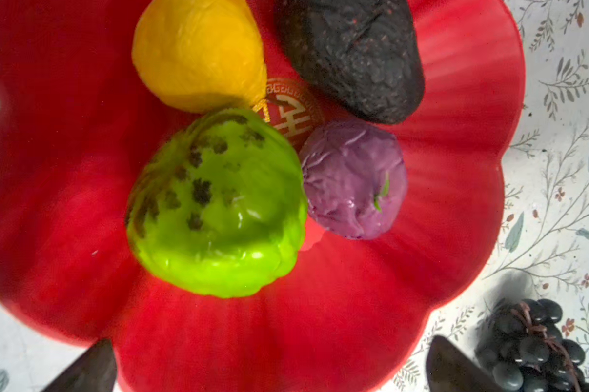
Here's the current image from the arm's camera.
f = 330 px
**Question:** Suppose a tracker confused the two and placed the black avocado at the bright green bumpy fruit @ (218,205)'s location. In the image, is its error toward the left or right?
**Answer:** Left.

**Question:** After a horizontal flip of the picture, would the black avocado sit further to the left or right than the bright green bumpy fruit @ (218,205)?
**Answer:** Left.

